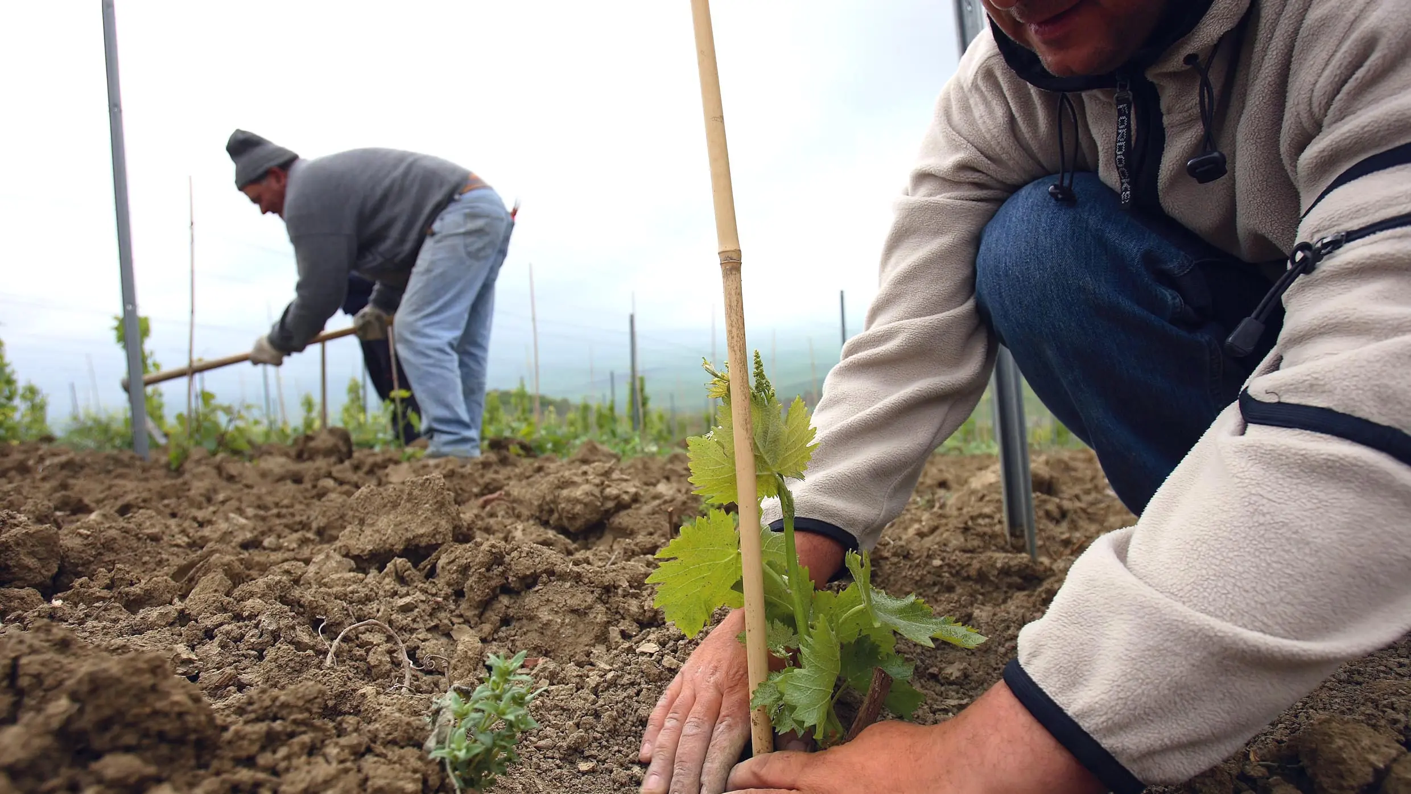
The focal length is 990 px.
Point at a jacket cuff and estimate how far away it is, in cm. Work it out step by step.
Position in the image: (819, 531)
Opposite edges: (771, 522), (857, 540)
Span in pixels = sqrt((857 - 771)**2 + (540 - 522)**2) = 88 px
Real span ~ 8.2 cm
Depth = focal length * real span / span in pixels = 990 * 8.2 / 88 = 92.2 cm
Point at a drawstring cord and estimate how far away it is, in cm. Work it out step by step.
Position in the image: (1208, 106)
Opposite edges: (1207, 182), (1215, 42)
Span in pixels = sqrt((1215 - 1207)**2 + (182 - 42)**2) = 140 px
Real span ~ 11.4 cm
Depth = focal length * real span / span in pixels = 990 * 11.4 / 140 = 80.6 cm
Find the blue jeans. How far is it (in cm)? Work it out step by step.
Position in the image: (1116, 324)
Opposite edges: (1015, 194), (1201, 434)
Span in pixels = sqrt((1201 - 1015)**2 + (434 - 194)**2) = 304 px
Real span ~ 29.4 cm
Depth = focal length * real span / span in pixels = 990 * 29.4 / 304 = 95.7 cm
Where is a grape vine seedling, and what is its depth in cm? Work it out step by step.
Position in the image: (791, 598)
Opposite edges: (706, 363), (872, 714)
Span in pixels = sqrt((872 - 706)**2 + (714 - 363)**2) = 388 px
Real span ~ 31.4 cm
Depth = focal length * real span / span in pixels = 990 * 31.4 / 388 = 80.1 cm
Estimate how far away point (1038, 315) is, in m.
0.984
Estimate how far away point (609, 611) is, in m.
1.079
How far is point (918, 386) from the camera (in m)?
0.973
